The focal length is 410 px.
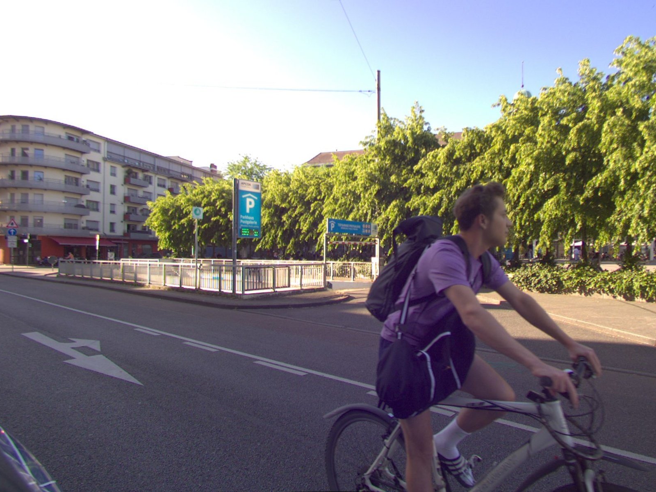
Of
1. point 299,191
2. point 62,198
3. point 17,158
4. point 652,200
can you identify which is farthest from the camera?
point 62,198

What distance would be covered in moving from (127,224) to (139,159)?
35.4 ft

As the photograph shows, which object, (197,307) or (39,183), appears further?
(39,183)

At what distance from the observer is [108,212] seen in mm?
62430

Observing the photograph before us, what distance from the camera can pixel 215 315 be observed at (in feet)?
35.9

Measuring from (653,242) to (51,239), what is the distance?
60848 mm

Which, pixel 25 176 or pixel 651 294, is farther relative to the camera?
pixel 25 176

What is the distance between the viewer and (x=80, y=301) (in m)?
13.7

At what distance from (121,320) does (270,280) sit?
5.37 m

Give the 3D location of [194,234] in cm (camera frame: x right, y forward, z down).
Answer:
(-1064, 3296, -93)

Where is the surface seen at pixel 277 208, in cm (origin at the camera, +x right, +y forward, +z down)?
(-361, 2943, -263)

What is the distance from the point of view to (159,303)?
548 inches

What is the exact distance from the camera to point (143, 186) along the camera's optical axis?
67.5 meters

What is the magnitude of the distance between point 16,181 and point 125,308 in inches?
2089

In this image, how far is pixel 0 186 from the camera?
5121 centimetres

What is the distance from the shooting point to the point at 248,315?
11.1 metres

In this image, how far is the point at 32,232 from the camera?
51.7 m

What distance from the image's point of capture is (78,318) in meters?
9.84

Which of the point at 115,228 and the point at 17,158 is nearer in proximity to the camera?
the point at 17,158

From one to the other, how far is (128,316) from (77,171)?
5485 cm

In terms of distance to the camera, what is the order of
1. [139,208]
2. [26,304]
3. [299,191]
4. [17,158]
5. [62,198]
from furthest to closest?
[139,208] → [62,198] → [17,158] → [299,191] → [26,304]

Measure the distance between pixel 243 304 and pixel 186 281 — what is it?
14.0 ft

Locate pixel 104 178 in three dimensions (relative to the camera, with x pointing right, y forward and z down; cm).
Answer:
(-3311, 6152, -978)
